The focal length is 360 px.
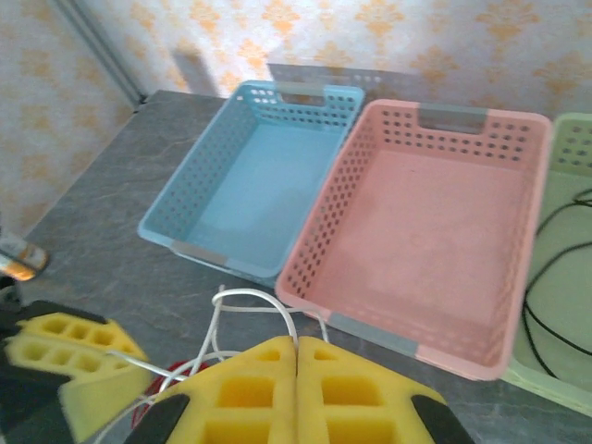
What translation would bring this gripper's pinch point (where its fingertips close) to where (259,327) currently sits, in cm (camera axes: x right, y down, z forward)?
(-4.8, 9.4, 33.7)

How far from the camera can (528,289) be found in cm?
37.2

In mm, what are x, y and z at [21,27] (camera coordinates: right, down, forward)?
(-473, -326, 611)

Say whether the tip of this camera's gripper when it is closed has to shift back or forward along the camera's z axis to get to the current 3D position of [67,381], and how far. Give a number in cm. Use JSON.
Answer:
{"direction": "forward", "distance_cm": 6.6}

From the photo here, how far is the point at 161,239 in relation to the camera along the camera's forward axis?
43.3cm

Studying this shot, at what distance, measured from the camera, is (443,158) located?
1.610 ft

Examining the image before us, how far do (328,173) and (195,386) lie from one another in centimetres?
37.1

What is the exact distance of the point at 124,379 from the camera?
17.6 cm

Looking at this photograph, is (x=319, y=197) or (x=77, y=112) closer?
(x=319, y=197)

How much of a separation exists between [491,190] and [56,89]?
0.768 metres

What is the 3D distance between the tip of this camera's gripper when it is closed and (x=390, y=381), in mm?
31

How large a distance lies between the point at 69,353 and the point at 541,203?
1.561 feet

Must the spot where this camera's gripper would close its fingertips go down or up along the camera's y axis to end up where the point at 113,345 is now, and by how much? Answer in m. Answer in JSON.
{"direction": "down", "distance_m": 0.031}

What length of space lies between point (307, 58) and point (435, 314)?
401 mm

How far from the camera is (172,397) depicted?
63 millimetres

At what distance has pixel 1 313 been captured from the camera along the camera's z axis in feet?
0.589

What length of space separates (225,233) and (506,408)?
382mm

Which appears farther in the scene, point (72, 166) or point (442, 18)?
point (72, 166)

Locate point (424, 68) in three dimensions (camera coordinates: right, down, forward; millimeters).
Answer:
(164, -198, 474)

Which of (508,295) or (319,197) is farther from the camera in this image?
(319,197)

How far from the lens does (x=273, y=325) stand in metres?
0.427

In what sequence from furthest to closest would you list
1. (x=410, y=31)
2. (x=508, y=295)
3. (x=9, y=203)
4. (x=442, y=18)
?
1. (x=9, y=203)
2. (x=410, y=31)
3. (x=442, y=18)
4. (x=508, y=295)

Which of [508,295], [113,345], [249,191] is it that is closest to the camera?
[113,345]

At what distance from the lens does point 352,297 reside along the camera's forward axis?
16.44 inches

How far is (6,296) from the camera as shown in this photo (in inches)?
8.14

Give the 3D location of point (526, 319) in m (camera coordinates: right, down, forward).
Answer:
(0.228, 0.101, 0.359)

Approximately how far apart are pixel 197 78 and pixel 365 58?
35.4 centimetres
